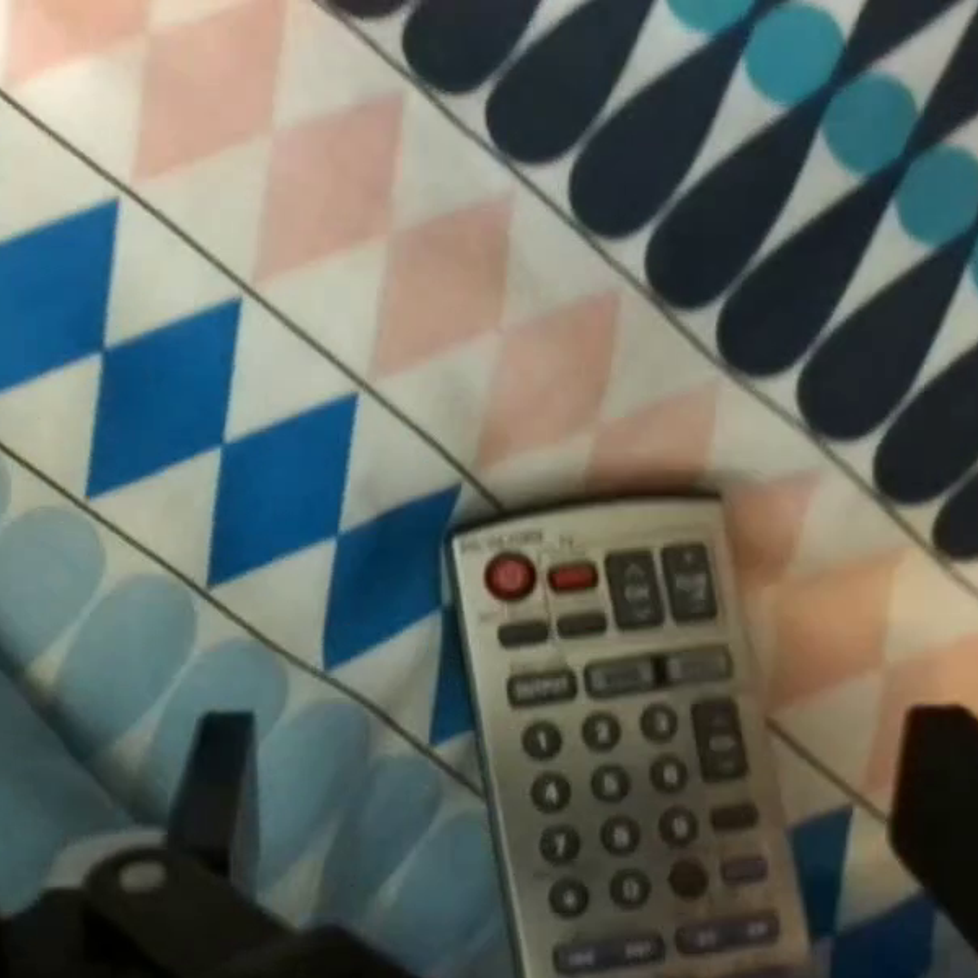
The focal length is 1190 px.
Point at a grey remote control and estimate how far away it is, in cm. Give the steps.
Location: (612, 766)
Edge pixels: (489, 802), (764, 746)
Size in pixels = √((764 - 489)² + (802 - 746)²) = 281 px
Real size ≈ 4.9 cm
Distance from the camera = focal length · real size / size in pixels = 1190 · 4.9 / 281 = 20.8 cm
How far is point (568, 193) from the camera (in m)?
0.205
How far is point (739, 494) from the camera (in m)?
0.215
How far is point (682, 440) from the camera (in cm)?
21.3
